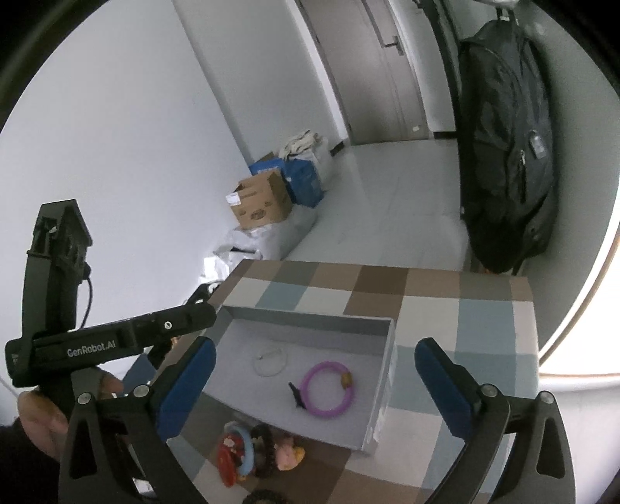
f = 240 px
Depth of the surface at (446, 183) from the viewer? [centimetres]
approx. 120.8 cm
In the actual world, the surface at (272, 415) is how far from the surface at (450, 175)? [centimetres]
approx. 158.4 cm
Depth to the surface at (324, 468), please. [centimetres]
approx. 14.5 cm
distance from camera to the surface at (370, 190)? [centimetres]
approx. 139.9 cm
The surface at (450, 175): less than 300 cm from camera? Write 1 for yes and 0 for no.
1
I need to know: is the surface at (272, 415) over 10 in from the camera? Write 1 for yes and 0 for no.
0
